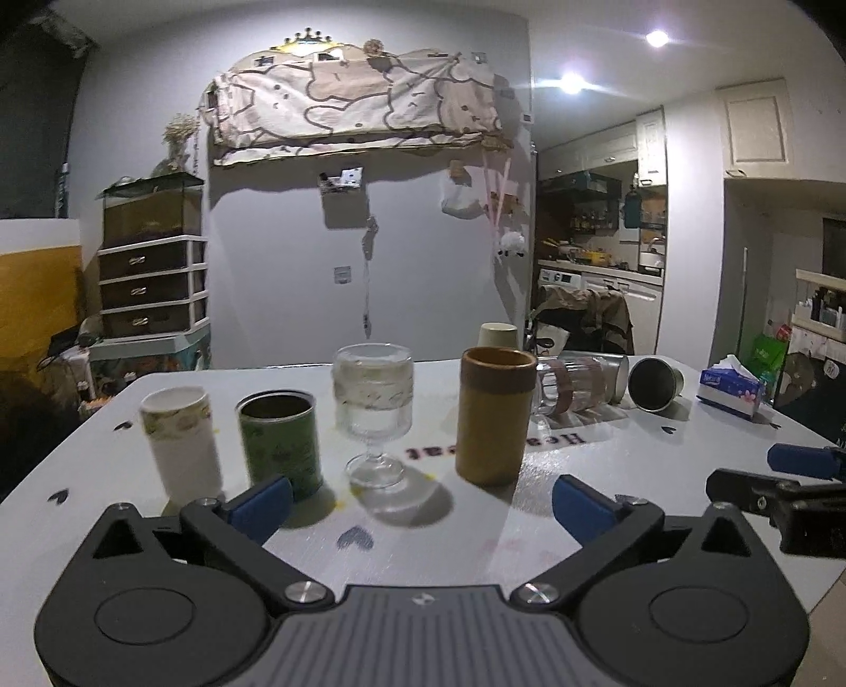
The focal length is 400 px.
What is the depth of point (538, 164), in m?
3.18
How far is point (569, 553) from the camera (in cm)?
27.3
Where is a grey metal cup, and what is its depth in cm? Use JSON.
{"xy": [656, 382], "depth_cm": 52.9}
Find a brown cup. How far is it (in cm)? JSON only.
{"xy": [497, 378], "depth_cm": 32.9}
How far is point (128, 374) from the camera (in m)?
0.89
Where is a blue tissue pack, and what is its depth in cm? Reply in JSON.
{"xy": [724, 387], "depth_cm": 51.9}
